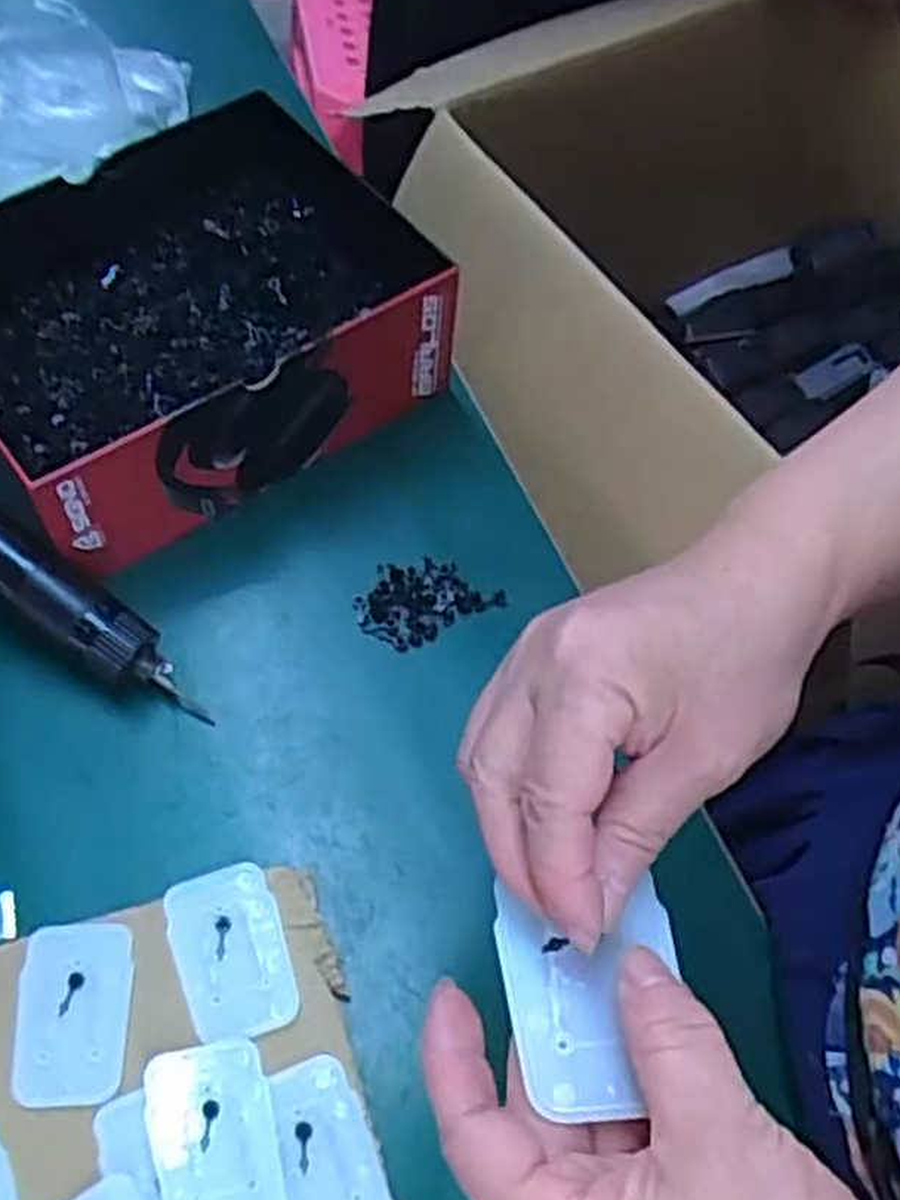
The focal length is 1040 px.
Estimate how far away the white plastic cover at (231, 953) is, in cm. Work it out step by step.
Edge pixels: (207, 873), (256, 1039)
True size ≈ 7.3 cm
Apparent size = √((256 - 207)² + (1039 - 873)²) = 173 px
Distance = focal length · true size / apparent size = 1040 · 7.3 / 173 = 43.9 cm
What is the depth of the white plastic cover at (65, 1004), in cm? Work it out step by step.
Edge pixels: (79, 923), (66, 1108)
True size ≈ 7.6 cm
Apparent size = √((79 - 66)² + (1108 - 923)²) = 185 px
Distance = focal length · true size / apparent size = 1040 · 7.6 / 185 = 42.7 cm
